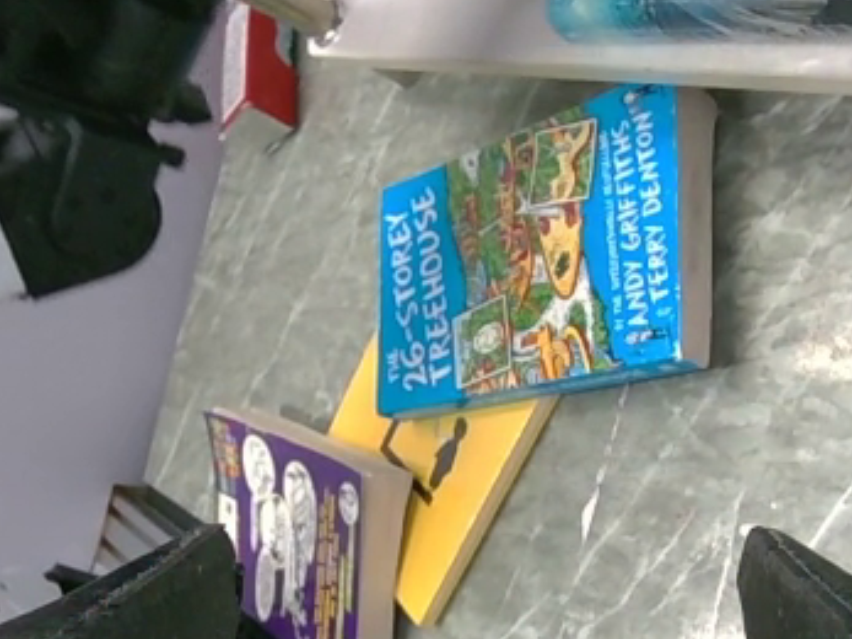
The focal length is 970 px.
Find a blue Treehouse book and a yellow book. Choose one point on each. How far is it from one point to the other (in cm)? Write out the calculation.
Blue Treehouse book: at (546, 259), depth: about 45.2 cm
Yellow book: at (465, 455), depth: about 50.7 cm
Offset in the image plane: about 10.2 cm
Depth offset = 50.7 - 45.2 = 5.5 cm
Distance = sqrt(offset in the image plane^2 + depth offset^2) = sqrt(10.2^2 + 5.5^2) = 11.6 cm
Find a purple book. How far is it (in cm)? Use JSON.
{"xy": [313, 509], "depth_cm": 55.8}
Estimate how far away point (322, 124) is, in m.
0.701
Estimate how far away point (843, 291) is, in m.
0.382
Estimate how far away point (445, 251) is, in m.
0.504
